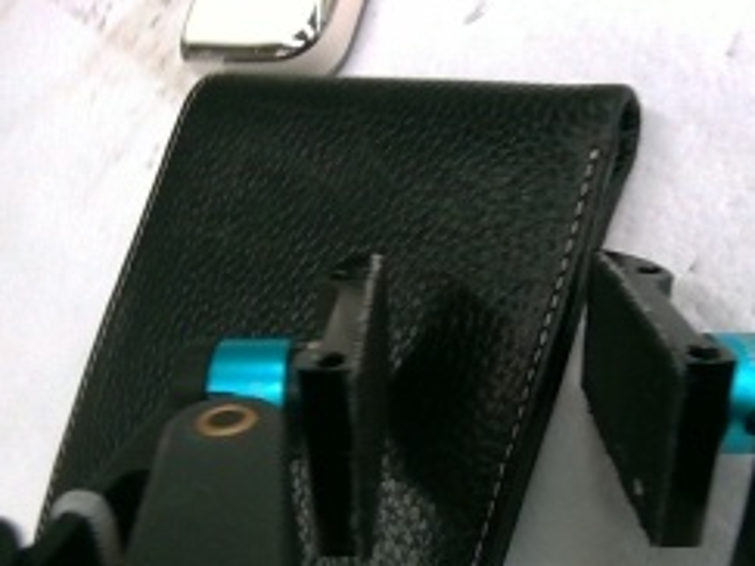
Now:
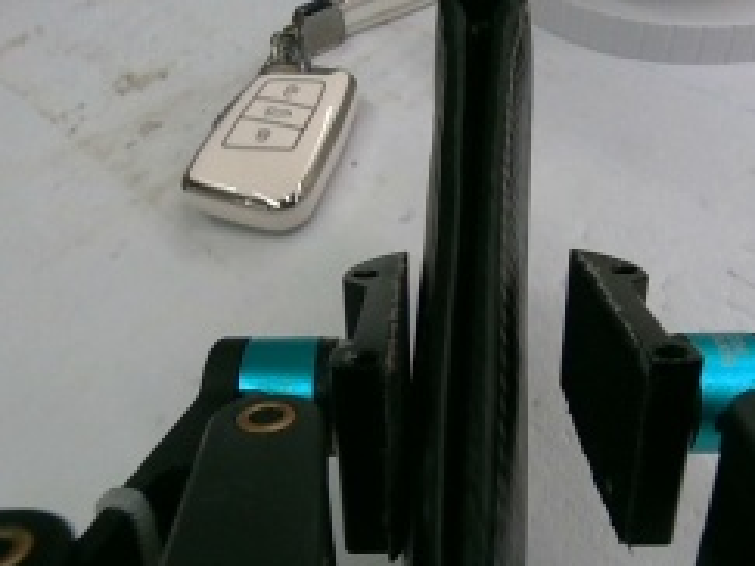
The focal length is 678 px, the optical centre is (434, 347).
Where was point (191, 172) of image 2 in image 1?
[186, 33]
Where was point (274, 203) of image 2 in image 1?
[288, 45]
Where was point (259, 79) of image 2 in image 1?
out of view
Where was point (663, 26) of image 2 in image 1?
out of view
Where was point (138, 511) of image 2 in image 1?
on the gripper
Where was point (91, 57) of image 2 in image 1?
out of view
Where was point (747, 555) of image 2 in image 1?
on the gripper
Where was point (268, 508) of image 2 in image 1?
on the gripper
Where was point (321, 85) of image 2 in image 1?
out of view
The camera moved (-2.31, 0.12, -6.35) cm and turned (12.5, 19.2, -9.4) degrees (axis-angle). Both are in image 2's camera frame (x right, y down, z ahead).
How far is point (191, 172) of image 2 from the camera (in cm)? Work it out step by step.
In image 1: (186, 33)
Lens distortion: small
With the camera's turn undone = (186, 33) rotated by (-12.5, -19.2, 9.4) degrees = (-28, 101)
Disparity in x = -28 - 191 = -219 px
Pixels from centre = -28 - 434 = -462 px
Depth = (focal length * move right - pixels from centre * move ahead) / disparity = (678 * (-2.31) - (-462) * (-6.35)) / (-219) = (-1566.18 - 2933.7) / (-219) = -4499.88 / (-219) = 20.5 cm
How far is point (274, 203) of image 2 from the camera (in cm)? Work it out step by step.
In image 1: (288, 45)
Lens distortion: small
With the camera's turn undone = (288, 45) rotated by (-12.5, -19.2, 9.4) degrees = (90, 145)
Disparity in x = 90 - 274 = -184 px
Pixels from centre = 90 - 434 = -344 px
Depth = (focal length * move right - pixels from centre * move ahead) / disparity = (678 * (-2.31) - (-344) * (-6.35)) / (-184) = (-1566.18 - 2184.4) / (-184) = -3750.58 / (-184) = 20.4 cm
